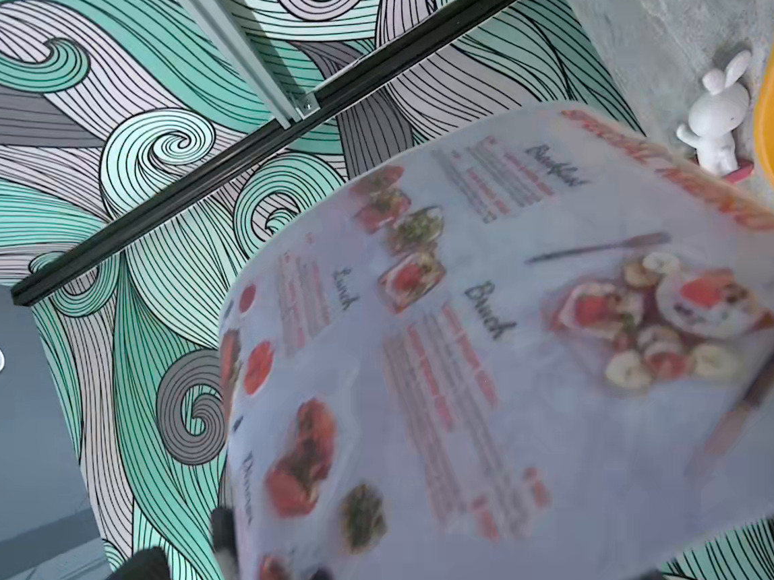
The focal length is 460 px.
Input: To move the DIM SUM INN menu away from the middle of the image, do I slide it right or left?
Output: Right.
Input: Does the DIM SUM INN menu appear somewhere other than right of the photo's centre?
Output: No.
